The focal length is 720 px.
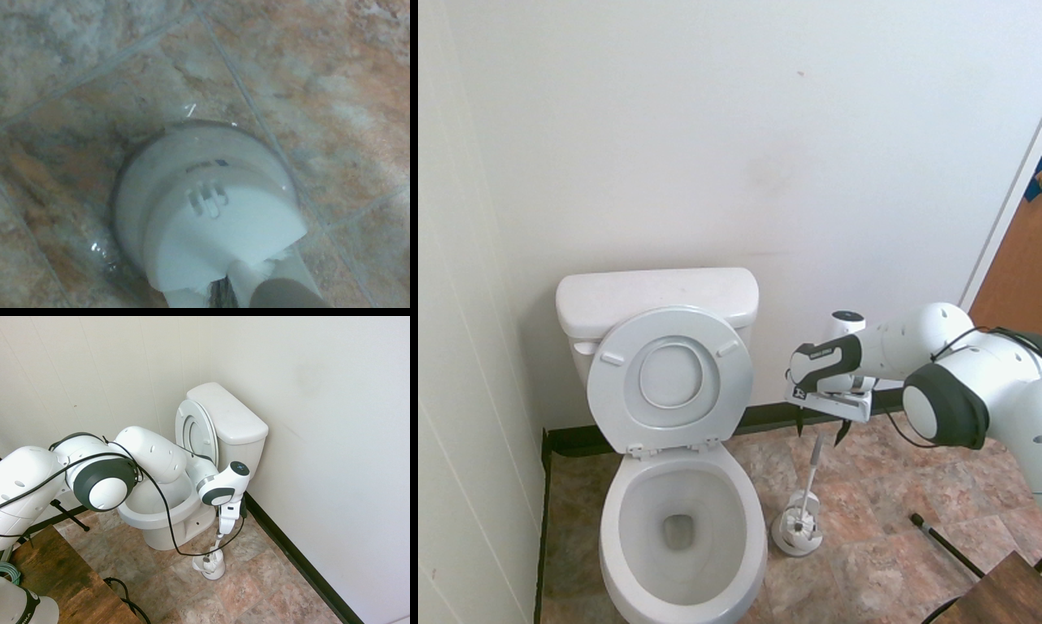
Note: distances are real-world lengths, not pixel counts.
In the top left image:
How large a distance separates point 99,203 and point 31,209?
2.05 inches

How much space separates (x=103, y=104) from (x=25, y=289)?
15.5 cm

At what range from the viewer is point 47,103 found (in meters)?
0.534

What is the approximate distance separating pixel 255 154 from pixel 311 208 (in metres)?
0.073

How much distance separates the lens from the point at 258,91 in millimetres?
547

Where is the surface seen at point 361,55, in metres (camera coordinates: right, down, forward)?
(0.115, -0.073, 0.549)

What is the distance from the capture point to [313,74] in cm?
54.7

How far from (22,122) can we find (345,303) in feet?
0.933

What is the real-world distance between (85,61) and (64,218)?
12.1cm

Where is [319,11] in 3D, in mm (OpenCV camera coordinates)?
(84, -105, 543)

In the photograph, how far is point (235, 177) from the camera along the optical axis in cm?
40.8

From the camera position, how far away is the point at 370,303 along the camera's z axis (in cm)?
57.2

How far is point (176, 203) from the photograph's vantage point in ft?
1.316

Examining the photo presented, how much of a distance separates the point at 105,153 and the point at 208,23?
0.405 ft

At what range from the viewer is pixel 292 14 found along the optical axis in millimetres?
541

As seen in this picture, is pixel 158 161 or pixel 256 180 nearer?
pixel 256 180

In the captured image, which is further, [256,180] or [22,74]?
[22,74]

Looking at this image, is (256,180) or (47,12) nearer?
(256,180)

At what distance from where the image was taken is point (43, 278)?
0.547 metres

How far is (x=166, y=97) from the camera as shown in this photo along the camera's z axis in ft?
1.777

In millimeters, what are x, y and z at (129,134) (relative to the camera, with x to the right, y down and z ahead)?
(-57, -15, 542)
